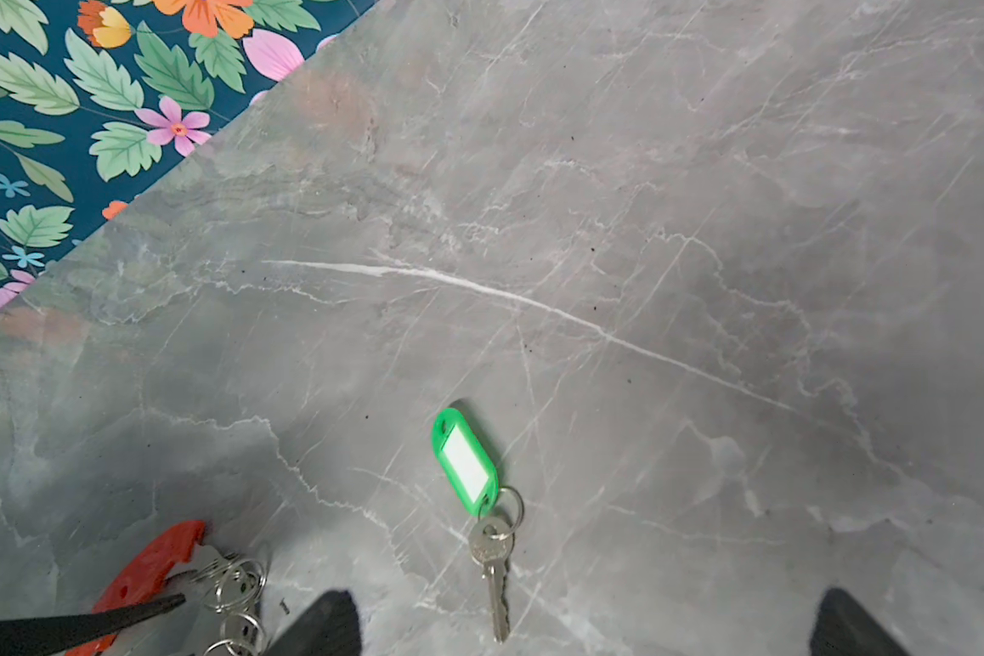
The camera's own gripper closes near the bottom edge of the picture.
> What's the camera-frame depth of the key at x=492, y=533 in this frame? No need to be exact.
Somewhere near 9 in.
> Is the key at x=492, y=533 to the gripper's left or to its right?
Easy: left.
